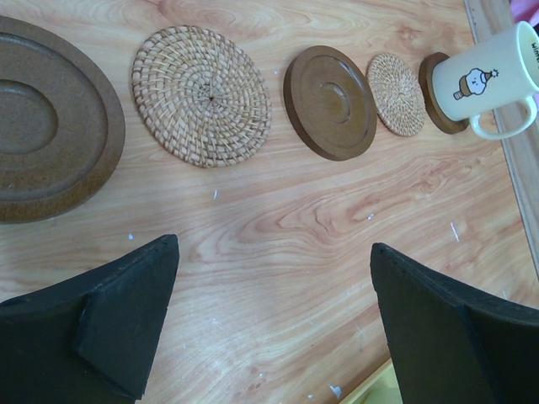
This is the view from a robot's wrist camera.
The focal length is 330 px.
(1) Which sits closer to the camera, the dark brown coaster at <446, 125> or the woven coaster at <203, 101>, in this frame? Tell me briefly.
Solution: The woven coaster is nearer the lens.
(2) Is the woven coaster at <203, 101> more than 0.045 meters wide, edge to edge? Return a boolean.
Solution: True
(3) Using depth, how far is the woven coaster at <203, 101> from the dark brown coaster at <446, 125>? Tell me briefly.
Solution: Somewhere around 0.332 meters.
